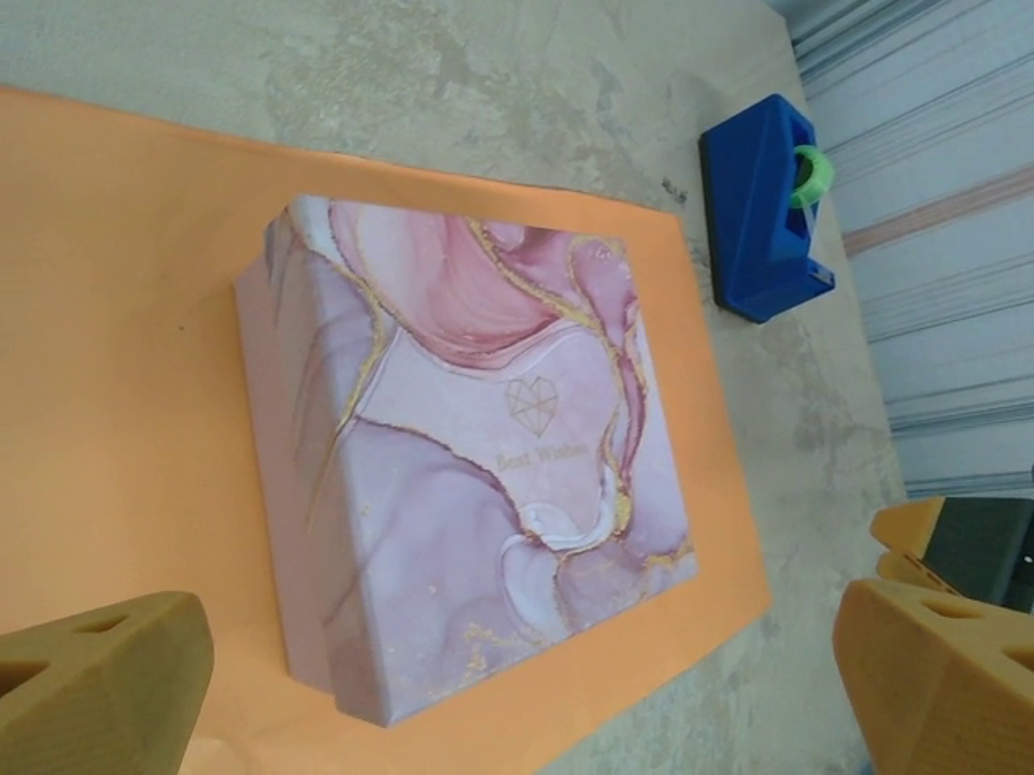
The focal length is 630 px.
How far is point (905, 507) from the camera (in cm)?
32.9
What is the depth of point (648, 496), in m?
0.251
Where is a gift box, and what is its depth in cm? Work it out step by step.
Location: (464, 448)
Edges: (434, 214), (500, 669)
Apparent size = √((500 − 434)² + (669 − 214)²) = 460 px
Actual size ≈ 14.6 cm
Distance from the camera = focal length × actual size / apparent size = 630 × 14.6 / 460 = 20.0 cm
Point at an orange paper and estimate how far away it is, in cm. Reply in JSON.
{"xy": [134, 217], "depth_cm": 21.4}
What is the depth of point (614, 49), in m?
0.448
